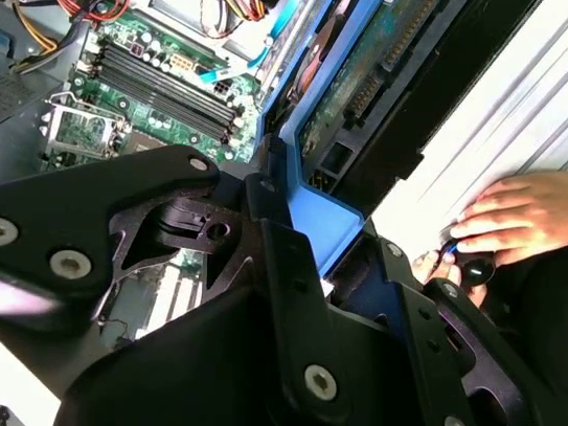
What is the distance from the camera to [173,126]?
412 millimetres

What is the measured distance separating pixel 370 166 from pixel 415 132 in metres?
0.02

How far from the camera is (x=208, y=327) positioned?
74 millimetres

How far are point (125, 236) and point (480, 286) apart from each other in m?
0.50

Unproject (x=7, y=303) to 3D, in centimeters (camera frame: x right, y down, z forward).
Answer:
(-4.2, 1.4, 6.2)

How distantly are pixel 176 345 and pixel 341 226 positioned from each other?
7.6 centimetres

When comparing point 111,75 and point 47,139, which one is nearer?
point 111,75

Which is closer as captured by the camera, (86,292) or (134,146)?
(86,292)

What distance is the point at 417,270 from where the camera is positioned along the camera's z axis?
20.29 inches

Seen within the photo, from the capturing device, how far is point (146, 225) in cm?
10.3

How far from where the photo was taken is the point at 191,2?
0.36 meters

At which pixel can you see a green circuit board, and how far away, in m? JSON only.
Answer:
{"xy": [382, 49], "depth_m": 0.119}

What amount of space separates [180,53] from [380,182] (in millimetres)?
301

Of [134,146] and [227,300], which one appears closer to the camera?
[227,300]

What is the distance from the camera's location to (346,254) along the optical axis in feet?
0.45

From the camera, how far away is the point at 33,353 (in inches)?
2.47

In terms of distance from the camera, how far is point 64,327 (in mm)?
66

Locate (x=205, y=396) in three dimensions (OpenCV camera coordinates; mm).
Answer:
(-12, 28, 62)
